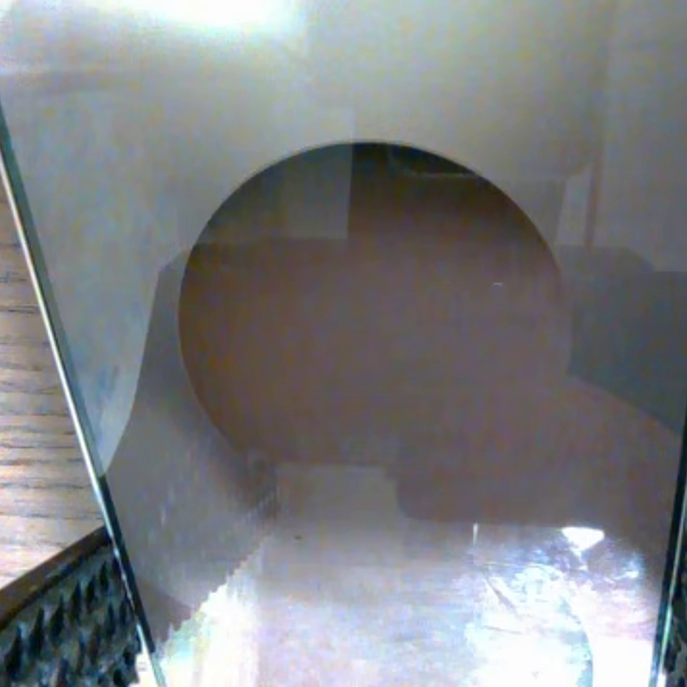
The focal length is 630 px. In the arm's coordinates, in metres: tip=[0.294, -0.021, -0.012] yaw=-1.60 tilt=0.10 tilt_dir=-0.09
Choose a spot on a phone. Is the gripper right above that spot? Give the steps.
Phone: at (370, 199)
Where the gripper would land: (410, 562)
Gap right in the picture ≈ -0.005 m
Gap up in the picture ≈ 0.054 m
Picture right, in the arm's axes = (cos(yaw), sin(yaw)) = (cos(-1.60), sin(-1.60)) = (-0.029, -1.000)
Picture up, in the arm's axes = (-sin(yaw), cos(yaw)) = (1.000, -0.029)
Move = gap right × picture right + gap up × picture up = -0.005 × (-0.029, -1.000) + 0.054 × (1.000, -0.029) = (0.054, 0.003) m
Goal = tip + move = (0.294, -0.021) + (0.054, 0.003) = (0.348, -0.018) m
Distance to move = √(0.054² + 0.003²) = 0.054 m
Lined up (within 0.02 m)? 0.054 ≥ 0.02, so no
